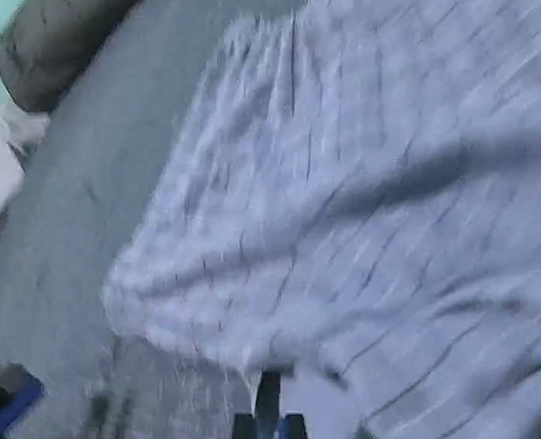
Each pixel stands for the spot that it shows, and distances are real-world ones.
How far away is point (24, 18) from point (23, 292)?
70.9cm

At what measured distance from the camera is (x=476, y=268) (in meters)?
0.13

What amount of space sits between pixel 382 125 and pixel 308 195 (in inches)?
1.59

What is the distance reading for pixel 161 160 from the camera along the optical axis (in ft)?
1.18

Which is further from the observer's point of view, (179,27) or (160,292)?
(179,27)

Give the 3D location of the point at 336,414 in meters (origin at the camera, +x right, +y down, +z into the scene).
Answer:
(0.022, 0.064, 0.144)

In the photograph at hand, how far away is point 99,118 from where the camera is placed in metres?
0.61

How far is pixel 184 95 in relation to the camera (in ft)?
1.28

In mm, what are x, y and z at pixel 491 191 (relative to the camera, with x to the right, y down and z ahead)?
(68, -11, 134)

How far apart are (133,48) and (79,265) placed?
39.9 cm

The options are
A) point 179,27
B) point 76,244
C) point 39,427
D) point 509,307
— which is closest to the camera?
point 509,307

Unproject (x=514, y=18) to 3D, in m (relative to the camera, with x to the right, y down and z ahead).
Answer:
(0.090, -0.080, 0.147)

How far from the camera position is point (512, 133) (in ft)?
0.44

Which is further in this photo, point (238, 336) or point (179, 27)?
point (179, 27)

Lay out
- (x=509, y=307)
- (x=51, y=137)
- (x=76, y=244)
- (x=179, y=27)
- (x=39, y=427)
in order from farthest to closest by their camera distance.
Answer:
(x=51, y=137) → (x=179, y=27) → (x=76, y=244) → (x=39, y=427) → (x=509, y=307)

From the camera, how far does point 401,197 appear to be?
0.521ft

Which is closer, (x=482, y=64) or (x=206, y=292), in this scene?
(x=482, y=64)

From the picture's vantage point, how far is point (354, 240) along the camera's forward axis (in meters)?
0.17

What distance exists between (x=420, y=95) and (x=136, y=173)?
283 millimetres

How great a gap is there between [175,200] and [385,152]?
144mm

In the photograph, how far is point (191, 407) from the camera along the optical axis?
0.21 m

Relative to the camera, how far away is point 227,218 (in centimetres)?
22.4

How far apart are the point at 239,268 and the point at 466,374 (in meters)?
0.12
